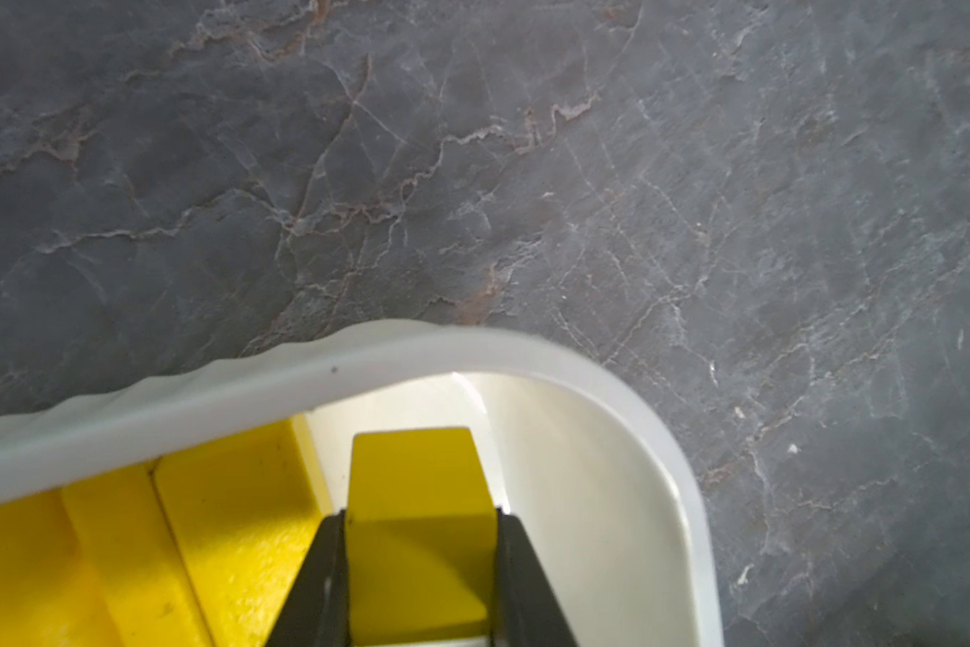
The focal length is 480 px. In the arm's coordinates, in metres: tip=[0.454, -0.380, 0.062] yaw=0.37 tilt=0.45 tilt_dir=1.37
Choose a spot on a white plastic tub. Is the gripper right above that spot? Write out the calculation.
White plastic tub: at (243, 392)
Where the gripper would land: (416, 547)
Offset right in the image ~ -0.030 m
Offset up in the image ~ 0.038 m
Image right, in the arm's axes = (cos(yaw), sin(yaw)) = (cos(0.37), sin(0.37)) = (0.932, 0.362)
Image up, in the arm's axes = (-sin(yaw), cos(yaw)) = (-0.362, 0.932)
Move = offset right * image right + offset up * image up = -0.030 * (0.932, 0.362) + 0.038 * (-0.362, 0.932) = (-0.042, 0.025) m
Target = tip + move = (0.454, -0.380) + (-0.042, 0.025) = (0.412, -0.355) m
Distance to move = sqrt((-0.042)**2 + 0.025**2) = 0.049 m
Lined up (within 0.02 m)? 0.049 >= 0.02, so no
